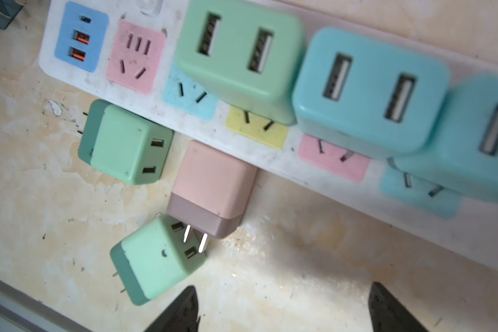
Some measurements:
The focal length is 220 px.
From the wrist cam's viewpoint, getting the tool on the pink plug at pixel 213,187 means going up.
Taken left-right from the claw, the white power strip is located three inches to the right.
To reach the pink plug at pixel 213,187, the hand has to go left.
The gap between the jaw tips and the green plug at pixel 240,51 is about four inches.
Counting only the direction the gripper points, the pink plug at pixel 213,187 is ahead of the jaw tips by two inches.
